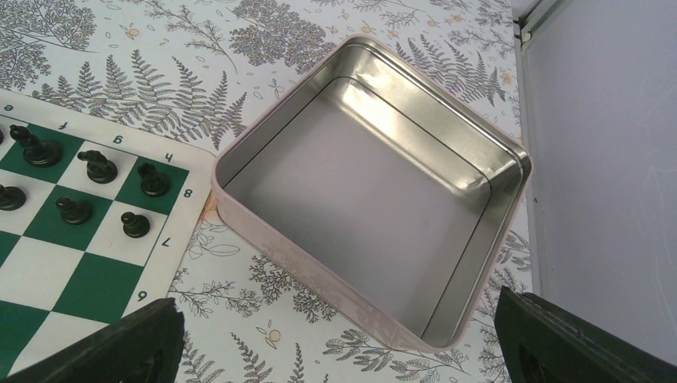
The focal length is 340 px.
Q1. How wide must the gripper open to fit around the empty silver tin at <375, 199>?
[A] 7.4 in [B] 4.7 in [C] 11.6 in
A1. [A] 7.4 in

Q2. Quick one: depth of the empty silver tin at <375, 199>?
[A] 11.3 in [B] 5.6 in
A2. [A] 11.3 in

